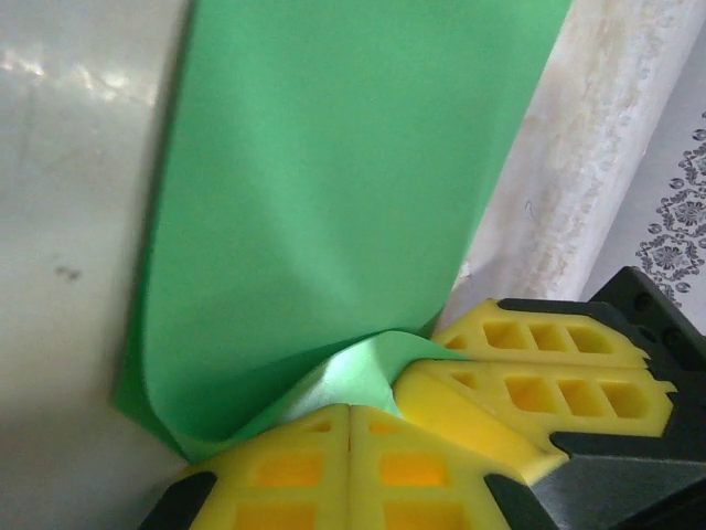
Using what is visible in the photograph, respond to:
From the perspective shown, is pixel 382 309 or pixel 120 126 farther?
pixel 382 309

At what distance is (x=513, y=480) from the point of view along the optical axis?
62mm

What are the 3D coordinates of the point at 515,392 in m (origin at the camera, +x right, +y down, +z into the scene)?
(0.043, 0.031, 0.108)

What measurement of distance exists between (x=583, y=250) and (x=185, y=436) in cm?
39.0

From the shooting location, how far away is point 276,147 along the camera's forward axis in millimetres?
54

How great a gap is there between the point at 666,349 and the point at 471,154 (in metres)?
0.088

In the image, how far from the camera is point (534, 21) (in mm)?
99

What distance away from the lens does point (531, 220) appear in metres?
0.180

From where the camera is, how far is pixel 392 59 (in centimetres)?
6.6

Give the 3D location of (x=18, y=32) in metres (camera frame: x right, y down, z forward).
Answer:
(-0.024, -0.017, 0.031)

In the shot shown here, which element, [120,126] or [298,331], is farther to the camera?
[298,331]

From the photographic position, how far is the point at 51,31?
3.3cm

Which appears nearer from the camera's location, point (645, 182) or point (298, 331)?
point (298, 331)

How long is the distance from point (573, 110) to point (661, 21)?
14.8 centimetres

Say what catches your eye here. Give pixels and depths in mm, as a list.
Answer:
- paper (330,200): 67 mm

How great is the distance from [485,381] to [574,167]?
151 millimetres

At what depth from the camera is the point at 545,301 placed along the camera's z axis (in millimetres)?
132

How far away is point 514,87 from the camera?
10.5 cm
